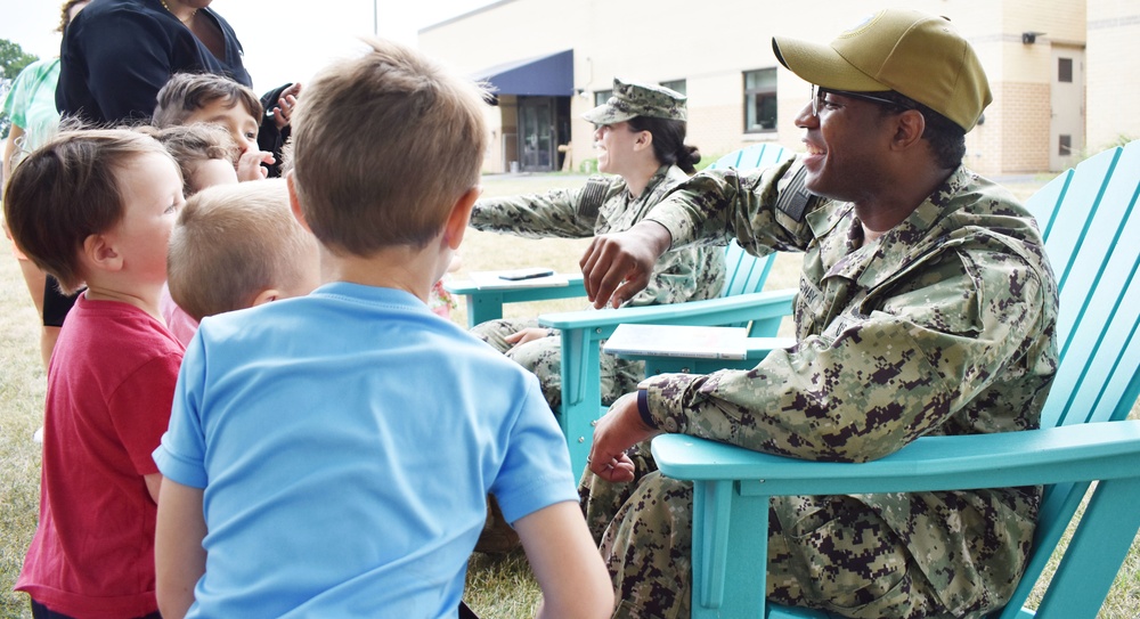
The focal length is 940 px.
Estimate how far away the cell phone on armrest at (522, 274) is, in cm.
323.0
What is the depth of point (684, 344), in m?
1.98
